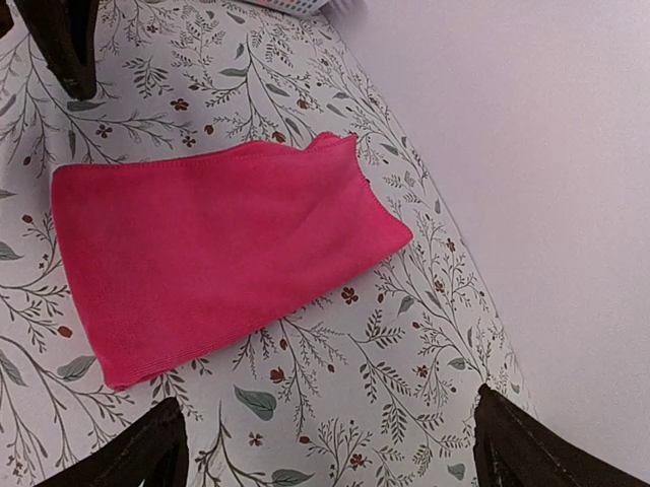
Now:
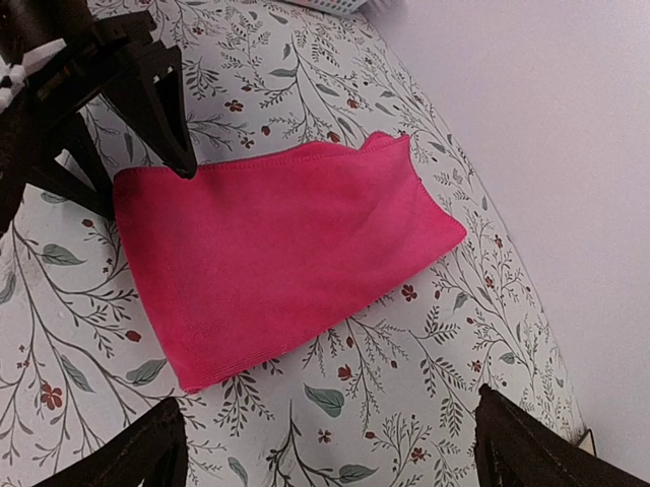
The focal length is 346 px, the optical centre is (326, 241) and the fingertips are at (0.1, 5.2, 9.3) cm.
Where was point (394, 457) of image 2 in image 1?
[331, 462]
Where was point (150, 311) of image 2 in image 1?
[79, 307]
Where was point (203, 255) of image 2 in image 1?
[133, 252]
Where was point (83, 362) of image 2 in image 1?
[17, 356]
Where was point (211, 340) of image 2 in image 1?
[136, 337]
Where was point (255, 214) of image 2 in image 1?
[189, 213]
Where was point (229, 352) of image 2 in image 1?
[153, 350]
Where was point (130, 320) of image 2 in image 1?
[62, 315]
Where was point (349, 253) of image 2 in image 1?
[284, 253]
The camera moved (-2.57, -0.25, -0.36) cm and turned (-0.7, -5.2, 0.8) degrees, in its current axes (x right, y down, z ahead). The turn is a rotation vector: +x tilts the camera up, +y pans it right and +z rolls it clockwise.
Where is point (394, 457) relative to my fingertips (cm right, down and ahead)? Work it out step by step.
Same point in image 1: (331, 462)
Lens distortion: too large to triangulate
Depth ≈ 22.7 cm
Right of the camera ≈ 5.2 cm
Down from the camera ≈ 16.6 cm
From the fingertips = (right, down, depth) - fingertips = (5.2, 16.6, 22.7) - (0.1, 5.2, 9.3) = (5.1, 11.4, 13.4) cm
Between the fingers? no
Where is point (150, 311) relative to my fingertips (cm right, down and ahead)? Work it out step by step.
Same point in image 1: (79, 307)
Lens distortion: too large to triangulate
Depth ≈ 18.4 cm
Right of the camera ≈ -10.4 cm
Down from the camera ≈ 4.2 cm
From the fingertips = (right, down, depth) - fingertips = (-10.4, 4.2, 18.4) - (0.1, 5.2, 9.3) = (-10.5, -1.0, 9.1) cm
Between the fingers? no
